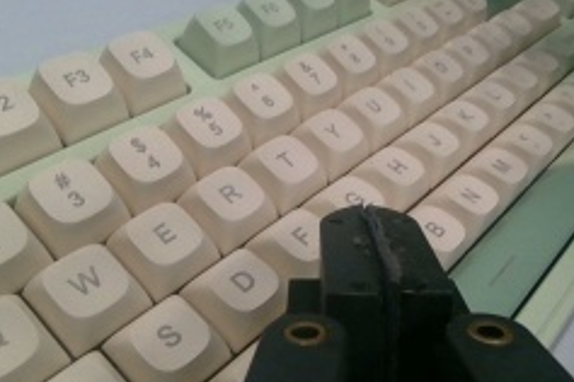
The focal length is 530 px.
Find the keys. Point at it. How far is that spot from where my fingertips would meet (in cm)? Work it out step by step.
Where the fingertips would meet: at (356, 253), depth: about 11.2 cm
Keys: at (161, 245), depth: about 11.0 cm
Forward = object depth - fingertip depth = 11.0 - 11.2 = -0.2 cm
Right of the fingertips: about -4.1 cm
Down from the fingertips: about -0.2 cm
Total distance = sqrt(forward^2 + right^2 + down^2) = sqrt((-0.2)^2 + (-4.1)^2 + (-0.2)^2) = 4.1 cm
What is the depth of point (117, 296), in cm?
10.1
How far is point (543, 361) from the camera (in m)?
0.066
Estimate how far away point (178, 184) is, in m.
0.121
